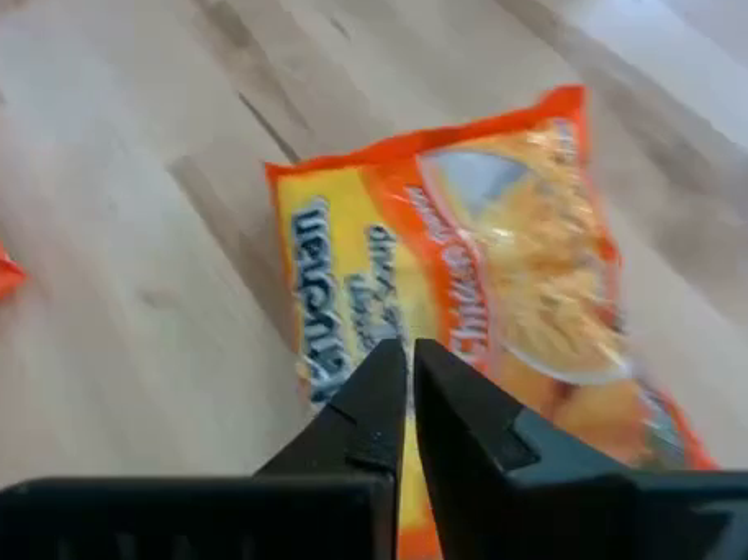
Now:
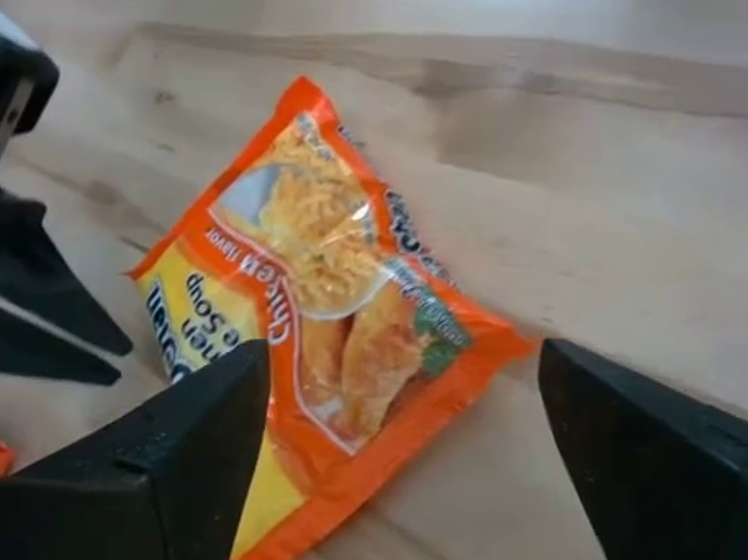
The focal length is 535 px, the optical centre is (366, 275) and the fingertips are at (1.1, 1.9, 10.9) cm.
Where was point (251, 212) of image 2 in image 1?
[472, 198]
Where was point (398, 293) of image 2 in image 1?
[636, 395]
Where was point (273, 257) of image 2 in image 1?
[484, 264]
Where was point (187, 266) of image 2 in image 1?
[370, 210]
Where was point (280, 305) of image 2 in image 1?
[475, 318]
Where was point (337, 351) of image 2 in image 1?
[549, 411]
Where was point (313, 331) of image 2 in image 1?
[516, 372]
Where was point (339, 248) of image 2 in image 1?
[580, 308]
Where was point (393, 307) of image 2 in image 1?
[627, 405]
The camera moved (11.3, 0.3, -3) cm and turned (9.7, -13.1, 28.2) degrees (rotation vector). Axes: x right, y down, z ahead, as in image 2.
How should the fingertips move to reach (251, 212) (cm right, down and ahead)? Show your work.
In image 1: (472, 198)
Lens distortion: small
Corrected for the turn = (472, 198) rotated by (-9.7, 13.1, -28.2) degrees = (569, 210)
Parallax in x = 569 - 251 = 318 px
Pixels from centre = 569 - 366 = 203 px
Depth = (focal length * move right - pixels from centre * move ahead) / parallax = (535 * 11.3 - 203 * (-3)) / 318 = (6045.5 - (-609)) / 318 = 6654.5 / 318 = 20.9 cm
Right of the camera = (x - centre x) * depth / focal length = (251 - 366) * 20.9 / 535 = -4.5 cm
Down from the camera = (y - centre y) * depth / focal length = (212 - 275) * 20.9 / 535 = -2.5 cm
Offset = (right, down, depth) - fingertips = (-4.5, -2.5, 20.9) - (1.1, 1.9, 10.9) = (-5.6, -4.4, 10.0) cm
Between the fingers? no
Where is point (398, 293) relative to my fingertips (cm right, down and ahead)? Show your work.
In image 1: (636, 395)
Lens distortion: small
Corrected for the turn = (636, 395) rotated by (-9.7, 13.1, -28.2) degrees = (879, 311)
Parallax in x = 879 - 398 = 481 px
Pixels from centre = 879 - 366 = 513 px
Depth = (focal length * move right - pixels from centre * move ahead) / parallax = (535 * 11.3 - 513 * (-3)) / 481 = (6045.5 - (-1539)) / 481 = 7584.5 / 481 = 15.8 cm
Right of the camera = (x - centre x) * depth / focal length = (398 - 366) * 15.8 / 535 = 0.9 cm
Down from the camera = (y - centre y) * depth / focal length = (293 - 275) * 15.8 / 535 = 0.5 cm
Offset = (right, down, depth) - fingertips = (0.9, 0.5, 15.8) - (1.1, 1.9, 10.9) = (-0.2, -1.4, 4.9) cm
Between the fingers? no
